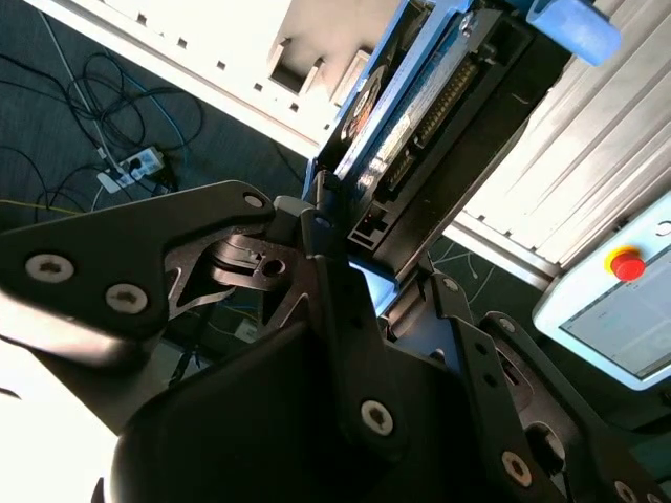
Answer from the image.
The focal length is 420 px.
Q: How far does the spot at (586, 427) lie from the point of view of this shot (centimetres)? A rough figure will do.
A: About 10 centimetres
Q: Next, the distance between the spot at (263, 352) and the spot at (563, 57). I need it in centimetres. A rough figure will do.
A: About 10 centimetres
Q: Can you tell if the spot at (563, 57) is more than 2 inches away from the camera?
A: Yes
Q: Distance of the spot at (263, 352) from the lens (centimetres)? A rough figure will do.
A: About 8 centimetres
